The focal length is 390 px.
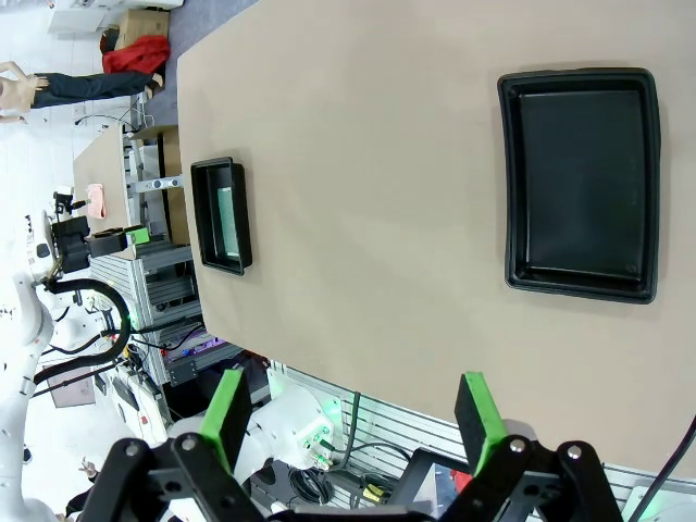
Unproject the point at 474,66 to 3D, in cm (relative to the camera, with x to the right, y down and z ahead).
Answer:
(12.5, -20.0, 32.8)

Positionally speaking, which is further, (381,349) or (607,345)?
(381,349)

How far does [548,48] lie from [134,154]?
7.517 ft

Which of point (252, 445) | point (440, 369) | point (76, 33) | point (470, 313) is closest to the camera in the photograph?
point (470, 313)

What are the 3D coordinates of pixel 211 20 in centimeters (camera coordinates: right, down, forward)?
(-83.4, -155.6, 194.8)

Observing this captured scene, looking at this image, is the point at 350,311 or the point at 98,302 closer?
the point at 350,311

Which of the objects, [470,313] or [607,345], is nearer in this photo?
[607,345]

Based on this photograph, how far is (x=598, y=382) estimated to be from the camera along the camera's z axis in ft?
1.035

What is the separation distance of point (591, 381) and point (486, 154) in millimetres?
246

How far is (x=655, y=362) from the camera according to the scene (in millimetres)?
274

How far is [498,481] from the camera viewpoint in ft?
0.257

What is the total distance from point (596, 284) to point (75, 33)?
3.759m

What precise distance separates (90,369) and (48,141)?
70.79 inches

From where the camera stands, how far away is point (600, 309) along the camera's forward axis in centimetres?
30.5

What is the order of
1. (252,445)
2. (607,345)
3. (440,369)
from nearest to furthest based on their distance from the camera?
(607,345)
(440,369)
(252,445)

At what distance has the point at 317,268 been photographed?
53.3cm

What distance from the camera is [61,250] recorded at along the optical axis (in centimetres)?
50.2

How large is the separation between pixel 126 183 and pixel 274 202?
1.178 metres

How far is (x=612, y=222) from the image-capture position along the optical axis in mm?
282

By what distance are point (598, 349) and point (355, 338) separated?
30.8 centimetres

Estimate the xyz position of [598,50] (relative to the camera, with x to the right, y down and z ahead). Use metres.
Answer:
(0.219, -0.193, 0.248)

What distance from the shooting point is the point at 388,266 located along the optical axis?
454mm

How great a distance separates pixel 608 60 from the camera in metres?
0.245
